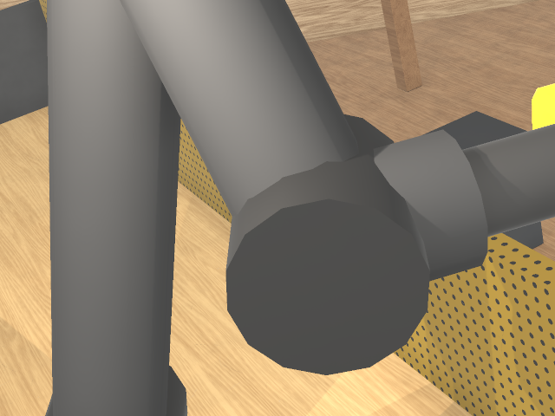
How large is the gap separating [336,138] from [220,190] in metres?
0.063

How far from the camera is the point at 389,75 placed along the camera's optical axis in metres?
3.307

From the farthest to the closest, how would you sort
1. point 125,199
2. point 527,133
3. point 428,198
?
point 125,199 → point 527,133 → point 428,198

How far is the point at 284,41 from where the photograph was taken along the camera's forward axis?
1.615ft

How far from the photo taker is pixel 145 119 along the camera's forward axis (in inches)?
21.61

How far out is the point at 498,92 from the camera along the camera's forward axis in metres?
3.007

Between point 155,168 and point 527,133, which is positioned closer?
point 527,133

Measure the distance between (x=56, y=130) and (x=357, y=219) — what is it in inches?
7.36

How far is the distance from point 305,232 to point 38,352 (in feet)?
2.111

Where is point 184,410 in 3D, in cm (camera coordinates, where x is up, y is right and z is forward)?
(-13.6, -6.3, 71.4)

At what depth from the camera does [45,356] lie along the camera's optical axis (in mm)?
1032

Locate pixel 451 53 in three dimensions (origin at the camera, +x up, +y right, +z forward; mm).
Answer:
(488, 548, 3357)

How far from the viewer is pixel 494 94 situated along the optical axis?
117.99 inches

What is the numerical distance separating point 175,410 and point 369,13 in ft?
10.265

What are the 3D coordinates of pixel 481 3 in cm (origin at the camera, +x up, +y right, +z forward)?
(69.7, 69.7, 363.1)

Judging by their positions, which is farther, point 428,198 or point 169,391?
point 169,391

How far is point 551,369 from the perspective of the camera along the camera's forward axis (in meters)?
0.679

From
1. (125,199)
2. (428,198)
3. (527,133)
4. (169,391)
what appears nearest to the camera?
(428,198)

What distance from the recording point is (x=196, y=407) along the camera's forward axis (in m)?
0.905

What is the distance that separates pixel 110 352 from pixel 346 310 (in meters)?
0.185

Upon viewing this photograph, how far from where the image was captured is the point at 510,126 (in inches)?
85.25

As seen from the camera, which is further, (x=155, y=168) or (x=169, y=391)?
(x=169, y=391)

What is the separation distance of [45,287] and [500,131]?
49.09 inches
